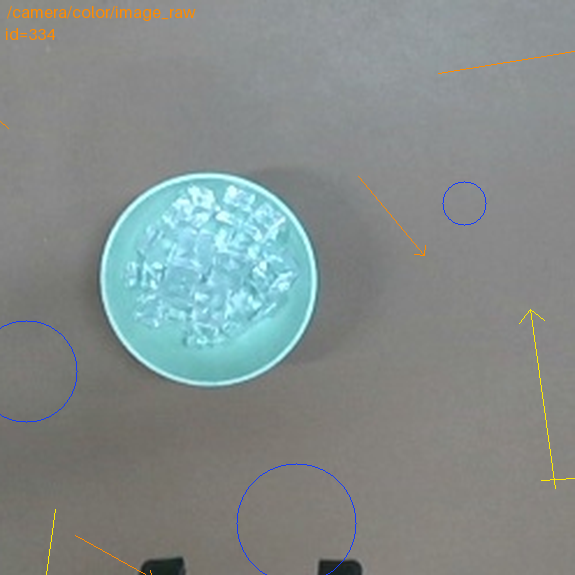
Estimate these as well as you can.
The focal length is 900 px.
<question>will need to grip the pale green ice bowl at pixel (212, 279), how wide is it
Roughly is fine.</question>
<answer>Roughly 0.14 meters.</answer>
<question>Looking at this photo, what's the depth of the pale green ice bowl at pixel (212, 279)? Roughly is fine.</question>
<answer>It's 0.59 meters away.</answer>
